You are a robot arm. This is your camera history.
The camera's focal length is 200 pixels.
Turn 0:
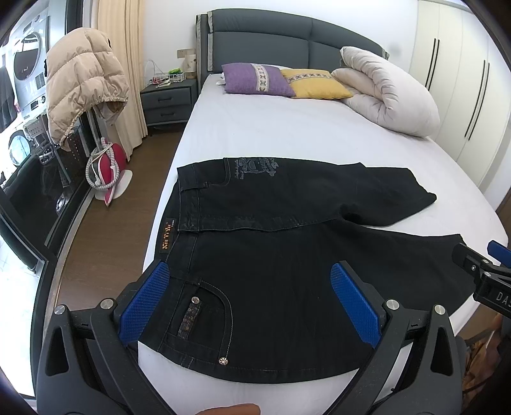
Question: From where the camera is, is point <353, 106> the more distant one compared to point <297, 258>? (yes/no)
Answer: Yes.

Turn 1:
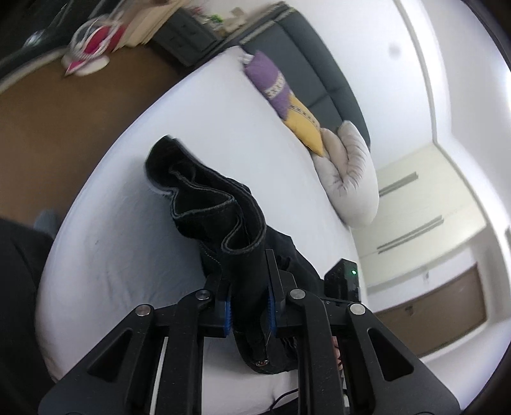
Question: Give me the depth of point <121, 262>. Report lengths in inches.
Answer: ~7.0 in.

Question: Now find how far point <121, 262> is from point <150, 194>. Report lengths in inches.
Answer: ~4.4 in.

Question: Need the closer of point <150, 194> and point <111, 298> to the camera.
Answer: Point <111, 298>.

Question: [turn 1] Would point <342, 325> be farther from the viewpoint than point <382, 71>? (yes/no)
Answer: No.

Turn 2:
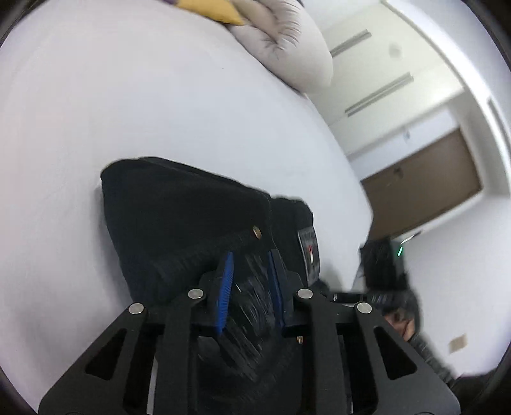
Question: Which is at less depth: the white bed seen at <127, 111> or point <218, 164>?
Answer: The white bed seen at <127, 111>.

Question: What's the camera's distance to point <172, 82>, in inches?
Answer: ~10.7 in.

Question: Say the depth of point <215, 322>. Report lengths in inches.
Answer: ~2.7 in.

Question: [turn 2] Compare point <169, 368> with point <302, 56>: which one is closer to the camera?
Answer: Point <169, 368>.

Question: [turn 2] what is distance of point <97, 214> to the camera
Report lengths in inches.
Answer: ~4.9 in.

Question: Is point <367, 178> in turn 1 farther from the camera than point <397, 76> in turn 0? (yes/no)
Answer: Yes.

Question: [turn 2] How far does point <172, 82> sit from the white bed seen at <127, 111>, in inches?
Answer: ~5.1 in.

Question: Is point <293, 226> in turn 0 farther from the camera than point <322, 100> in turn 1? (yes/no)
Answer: No.

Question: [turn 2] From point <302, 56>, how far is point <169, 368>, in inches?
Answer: ~45.0 in.

